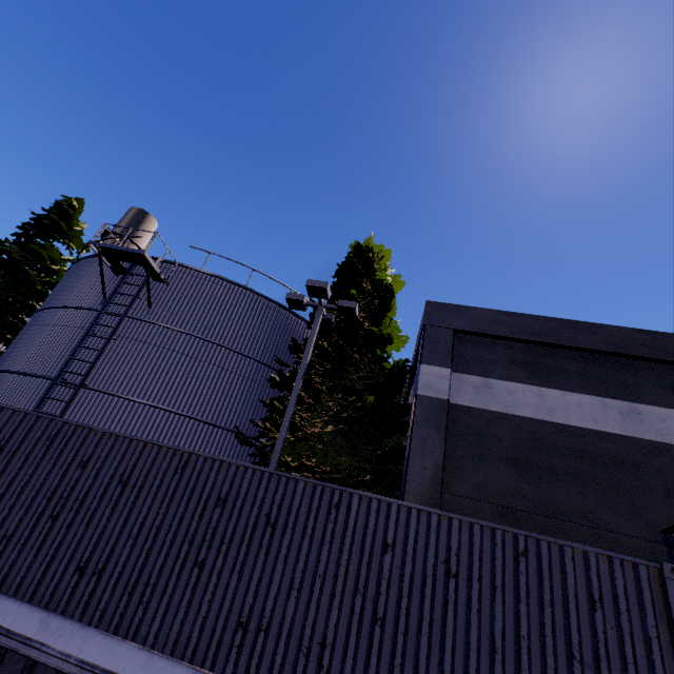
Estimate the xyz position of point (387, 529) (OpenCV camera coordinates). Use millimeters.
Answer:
(694, 2667, 4676)

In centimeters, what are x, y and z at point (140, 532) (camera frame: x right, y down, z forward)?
(-290, 289, 498)

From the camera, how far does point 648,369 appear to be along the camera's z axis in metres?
10.2

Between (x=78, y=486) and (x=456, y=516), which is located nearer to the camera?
(x=456, y=516)

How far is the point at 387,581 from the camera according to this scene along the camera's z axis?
14.4ft

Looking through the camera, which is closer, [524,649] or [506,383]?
[524,649]

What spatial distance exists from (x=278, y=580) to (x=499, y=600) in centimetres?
282

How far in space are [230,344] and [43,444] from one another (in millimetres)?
8731

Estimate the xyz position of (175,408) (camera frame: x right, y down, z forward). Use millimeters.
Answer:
(-6082, 2675, 12680)

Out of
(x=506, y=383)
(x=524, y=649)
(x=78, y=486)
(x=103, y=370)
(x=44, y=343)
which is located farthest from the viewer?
(x=44, y=343)

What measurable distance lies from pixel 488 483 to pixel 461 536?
519 cm

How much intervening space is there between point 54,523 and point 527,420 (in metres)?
10.8

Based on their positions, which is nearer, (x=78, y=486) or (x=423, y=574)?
(x=423, y=574)

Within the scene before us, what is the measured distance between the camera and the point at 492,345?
433 inches

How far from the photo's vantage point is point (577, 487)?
28.9 feet

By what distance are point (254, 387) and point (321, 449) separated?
173 inches

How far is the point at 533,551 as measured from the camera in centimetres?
442

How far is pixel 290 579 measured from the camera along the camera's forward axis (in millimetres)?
4523

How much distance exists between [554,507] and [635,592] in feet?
16.6

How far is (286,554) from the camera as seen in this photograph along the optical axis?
465 cm

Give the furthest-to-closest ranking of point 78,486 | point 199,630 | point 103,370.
point 103,370, point 78,486, point 199,630

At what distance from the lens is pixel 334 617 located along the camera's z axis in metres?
4.25

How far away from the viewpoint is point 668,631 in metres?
3.92
